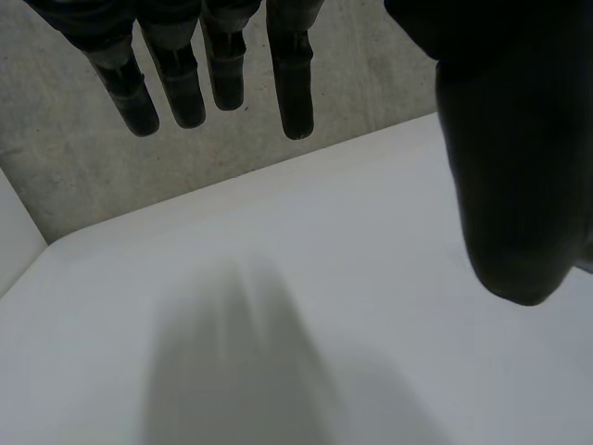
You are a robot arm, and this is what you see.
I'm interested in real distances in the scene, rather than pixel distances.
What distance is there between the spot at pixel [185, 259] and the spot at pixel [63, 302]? 12.3 centimetres.
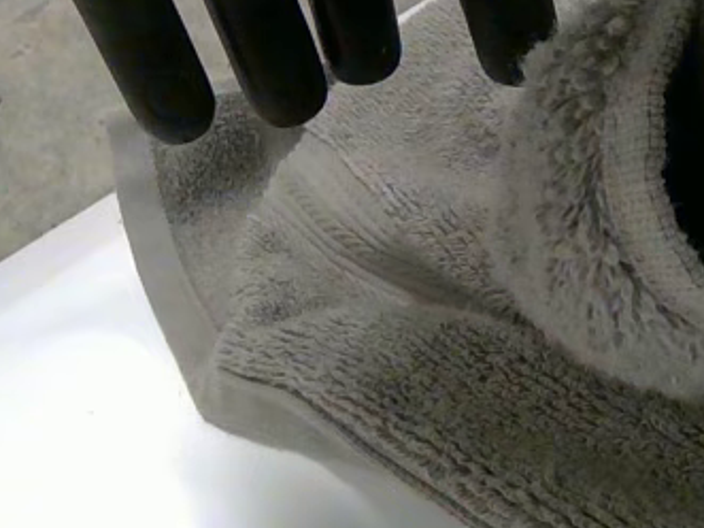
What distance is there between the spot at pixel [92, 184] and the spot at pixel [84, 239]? 8.6 centimetres.
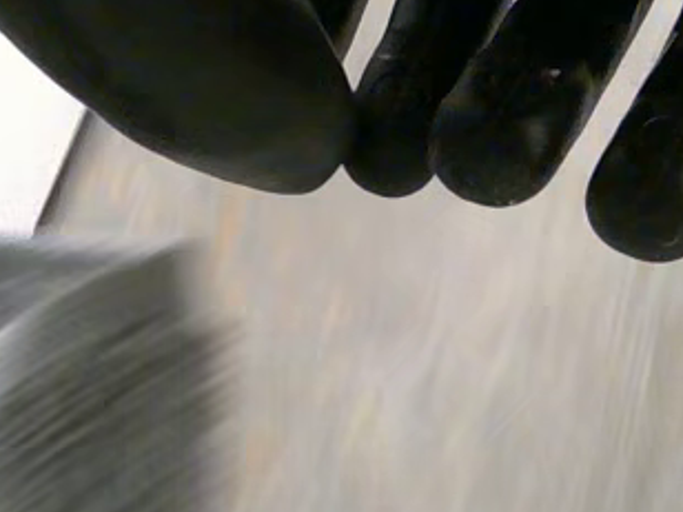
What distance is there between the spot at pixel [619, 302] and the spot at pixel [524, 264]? 7.2 centimetres.
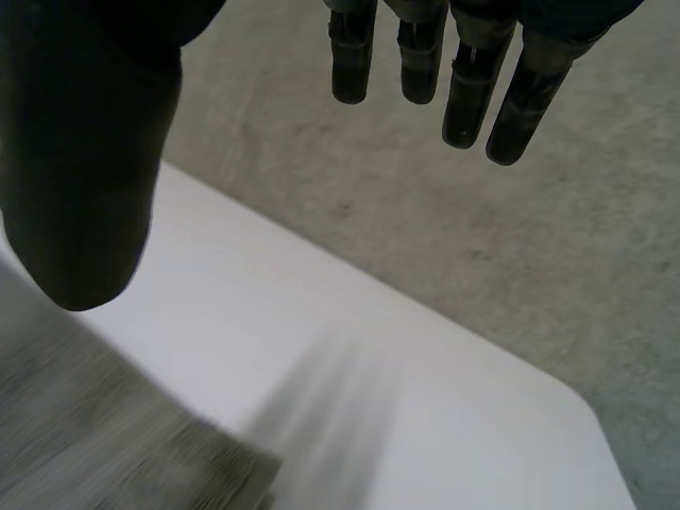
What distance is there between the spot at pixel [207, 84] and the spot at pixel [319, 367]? 48.0 centimetres.
